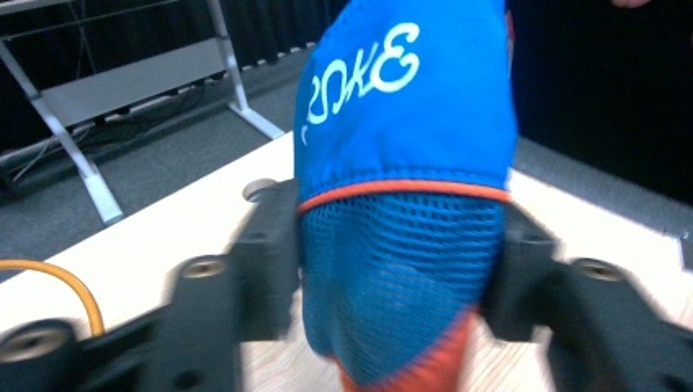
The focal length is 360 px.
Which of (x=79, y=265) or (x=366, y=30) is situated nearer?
(x=366, y=30)

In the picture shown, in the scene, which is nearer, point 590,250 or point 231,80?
point 590,250

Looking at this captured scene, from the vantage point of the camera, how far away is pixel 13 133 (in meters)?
1.553

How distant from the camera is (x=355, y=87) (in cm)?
8.8

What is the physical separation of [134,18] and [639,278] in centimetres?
200.1

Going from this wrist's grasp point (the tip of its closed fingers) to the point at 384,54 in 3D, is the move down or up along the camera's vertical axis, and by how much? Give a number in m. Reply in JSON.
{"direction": "up", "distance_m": 0.041}

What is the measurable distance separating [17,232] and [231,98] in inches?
45.13

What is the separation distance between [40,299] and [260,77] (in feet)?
6.831

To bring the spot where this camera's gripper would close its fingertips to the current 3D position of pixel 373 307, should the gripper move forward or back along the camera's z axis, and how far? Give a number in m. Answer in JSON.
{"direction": "back", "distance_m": 0.032}

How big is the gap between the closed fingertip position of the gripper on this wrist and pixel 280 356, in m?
0.243

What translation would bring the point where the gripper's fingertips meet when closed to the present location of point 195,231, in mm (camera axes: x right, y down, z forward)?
(-192, 34, 313)

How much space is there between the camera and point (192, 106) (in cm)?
198.8

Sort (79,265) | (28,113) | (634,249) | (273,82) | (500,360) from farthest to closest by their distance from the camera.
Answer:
(273,82)
(28,113)
(79,265)
(634,249)
(500,360)

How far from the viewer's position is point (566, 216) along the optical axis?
1.337 feet

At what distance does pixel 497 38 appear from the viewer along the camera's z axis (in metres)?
0.078

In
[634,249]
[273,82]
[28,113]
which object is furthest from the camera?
[273,82]

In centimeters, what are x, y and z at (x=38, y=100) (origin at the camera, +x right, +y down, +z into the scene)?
(-111.1, -34.7, 126.9)

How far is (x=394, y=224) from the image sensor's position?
0.078 m

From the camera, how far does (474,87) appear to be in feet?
0.250

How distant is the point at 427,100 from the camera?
0.077 m

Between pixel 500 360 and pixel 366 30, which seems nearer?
pixel 366 30

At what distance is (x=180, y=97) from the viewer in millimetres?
2063

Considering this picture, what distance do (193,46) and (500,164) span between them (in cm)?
177.7

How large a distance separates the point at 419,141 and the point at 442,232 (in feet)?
0.067

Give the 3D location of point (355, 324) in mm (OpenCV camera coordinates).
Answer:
(2, 30, 84)

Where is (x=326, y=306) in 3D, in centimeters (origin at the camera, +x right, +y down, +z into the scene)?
(-0.5, 2.9, 9.4)
